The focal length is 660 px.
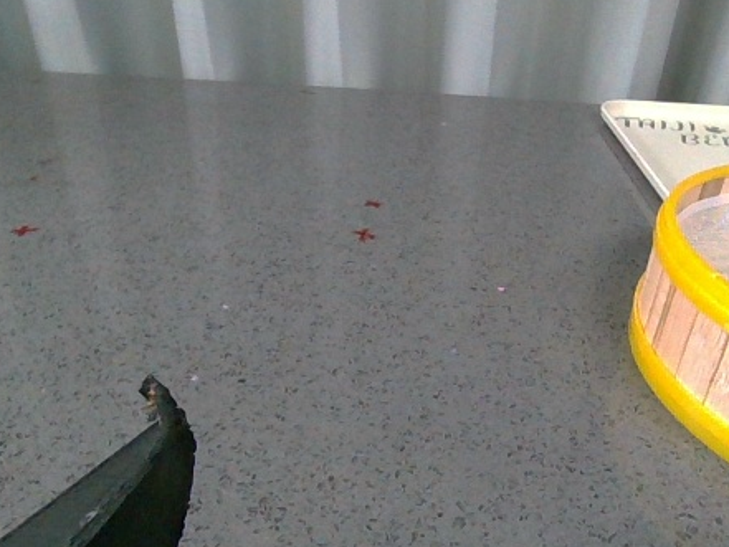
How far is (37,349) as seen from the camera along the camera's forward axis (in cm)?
31.6

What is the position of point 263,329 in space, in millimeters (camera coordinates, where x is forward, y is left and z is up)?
(331, 50, -28)

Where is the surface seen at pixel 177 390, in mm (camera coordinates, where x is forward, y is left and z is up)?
(290, 81, -51)

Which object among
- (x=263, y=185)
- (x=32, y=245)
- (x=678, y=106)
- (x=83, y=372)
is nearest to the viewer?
(x=83, y=372)

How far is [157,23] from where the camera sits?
72.0 centimetres

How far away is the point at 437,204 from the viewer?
472mm

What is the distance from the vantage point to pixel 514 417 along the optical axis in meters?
0.276

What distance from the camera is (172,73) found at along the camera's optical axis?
75.8cm

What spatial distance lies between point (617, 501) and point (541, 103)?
0.567 metres

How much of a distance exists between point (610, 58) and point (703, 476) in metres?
0.543

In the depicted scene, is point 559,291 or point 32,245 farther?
point 32,245

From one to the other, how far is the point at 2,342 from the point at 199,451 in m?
0.128

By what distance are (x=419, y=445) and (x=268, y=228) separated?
0.697 ft

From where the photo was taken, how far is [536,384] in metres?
0.296

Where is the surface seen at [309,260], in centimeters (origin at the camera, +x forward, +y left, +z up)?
(39.6, 3.2, 0.8)

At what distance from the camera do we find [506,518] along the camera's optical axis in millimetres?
230

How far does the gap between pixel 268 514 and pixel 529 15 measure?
60.1cm

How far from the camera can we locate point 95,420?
273 mm

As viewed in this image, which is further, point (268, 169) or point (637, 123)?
point (637, 123)

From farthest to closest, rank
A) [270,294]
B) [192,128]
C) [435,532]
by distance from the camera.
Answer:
[192,128] → [270,294] → [435,532]

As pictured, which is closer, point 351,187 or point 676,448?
point 676,448

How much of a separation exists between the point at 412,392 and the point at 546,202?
0.796 feet

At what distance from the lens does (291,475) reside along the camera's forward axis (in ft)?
0.813
